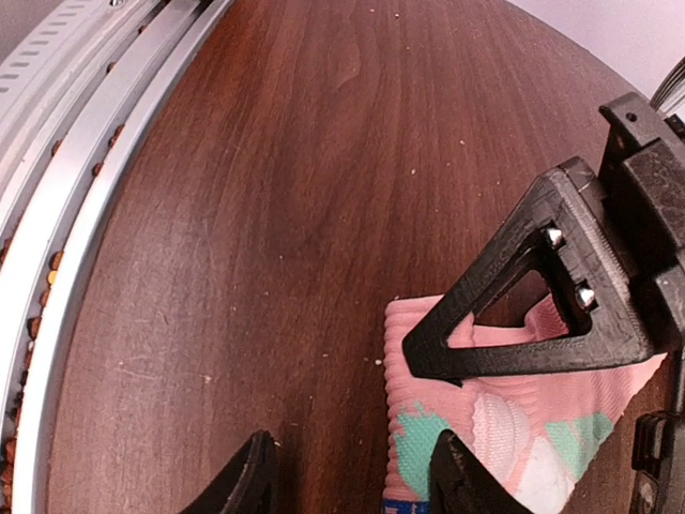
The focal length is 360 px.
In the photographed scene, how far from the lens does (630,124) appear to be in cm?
7.1

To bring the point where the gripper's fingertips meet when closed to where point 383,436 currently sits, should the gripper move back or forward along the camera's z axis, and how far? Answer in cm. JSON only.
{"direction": "forward", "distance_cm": 3.4}

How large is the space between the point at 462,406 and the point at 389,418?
26 mm

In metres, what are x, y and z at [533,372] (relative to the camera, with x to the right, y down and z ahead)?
(0.055, 0.035, 0.094)

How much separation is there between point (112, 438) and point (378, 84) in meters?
0.225

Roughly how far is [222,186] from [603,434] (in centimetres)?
22.1

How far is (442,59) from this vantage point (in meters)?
0.241

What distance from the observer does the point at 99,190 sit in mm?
131

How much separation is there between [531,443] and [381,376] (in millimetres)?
73

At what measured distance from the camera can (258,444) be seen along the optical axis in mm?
81

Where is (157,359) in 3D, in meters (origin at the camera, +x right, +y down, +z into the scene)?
(-0.068, 0.038, 0.115)

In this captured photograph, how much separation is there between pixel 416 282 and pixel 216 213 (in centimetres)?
9.1

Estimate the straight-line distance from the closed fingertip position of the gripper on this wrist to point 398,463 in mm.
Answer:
22

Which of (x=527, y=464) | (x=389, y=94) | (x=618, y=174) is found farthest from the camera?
(x=389, y=94)

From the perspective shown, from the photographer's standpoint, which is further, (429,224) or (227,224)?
(429,224)

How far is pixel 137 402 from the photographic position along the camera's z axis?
10.6 cm

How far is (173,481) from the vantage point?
0.099 meters

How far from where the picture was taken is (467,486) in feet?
0.203

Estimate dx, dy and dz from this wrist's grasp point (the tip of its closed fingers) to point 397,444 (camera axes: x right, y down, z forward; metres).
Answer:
(0.015, 0.008, 0.015)

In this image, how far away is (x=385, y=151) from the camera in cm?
18.3

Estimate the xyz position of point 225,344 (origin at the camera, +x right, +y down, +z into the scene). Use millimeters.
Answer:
(-45, 33, 124)

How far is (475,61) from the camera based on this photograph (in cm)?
25.7

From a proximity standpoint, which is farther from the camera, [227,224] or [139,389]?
[227,224]

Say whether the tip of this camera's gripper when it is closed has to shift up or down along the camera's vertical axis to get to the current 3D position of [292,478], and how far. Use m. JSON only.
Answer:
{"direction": "down", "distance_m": 0.025}

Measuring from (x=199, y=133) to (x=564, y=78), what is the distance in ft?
1.199

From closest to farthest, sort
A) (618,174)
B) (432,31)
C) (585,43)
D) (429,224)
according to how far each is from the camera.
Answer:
(618,174)
(429,224)
(432,31)
(585,43)

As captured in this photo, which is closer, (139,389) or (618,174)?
(618,174)
